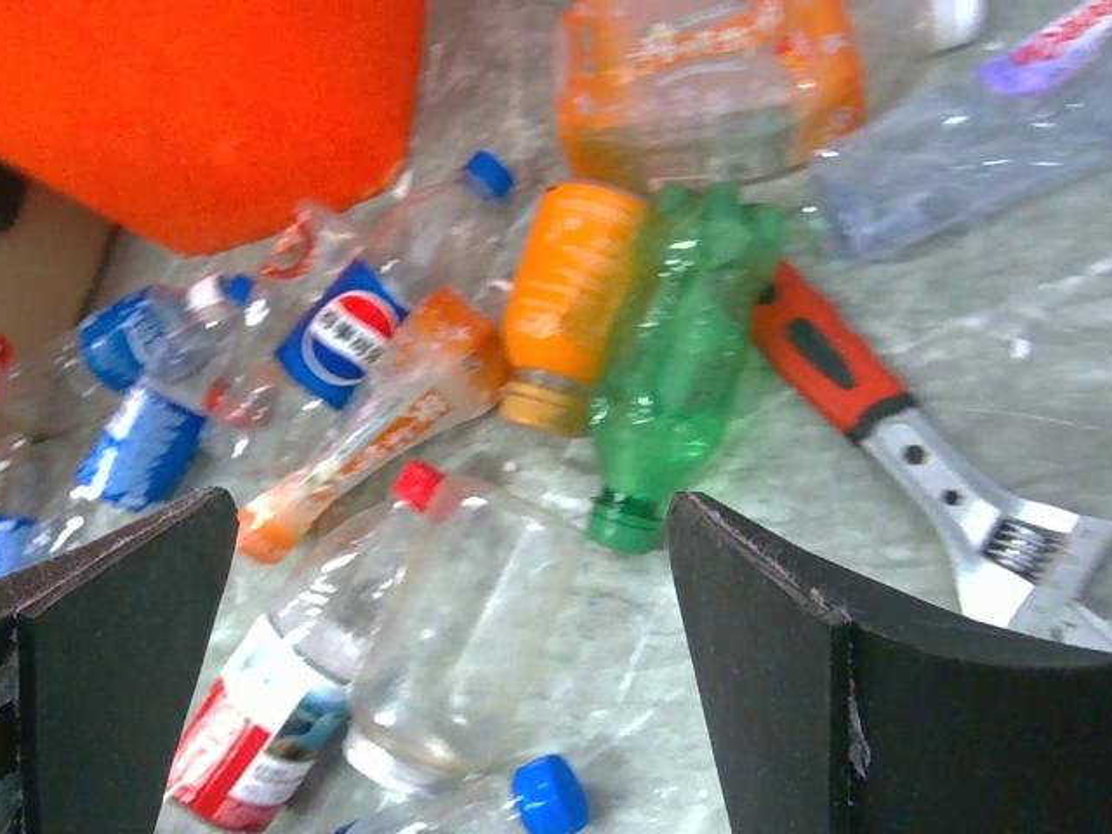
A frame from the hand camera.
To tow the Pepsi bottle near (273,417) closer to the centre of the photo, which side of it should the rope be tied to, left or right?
Right
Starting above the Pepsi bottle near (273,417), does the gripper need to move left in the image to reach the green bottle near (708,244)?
No
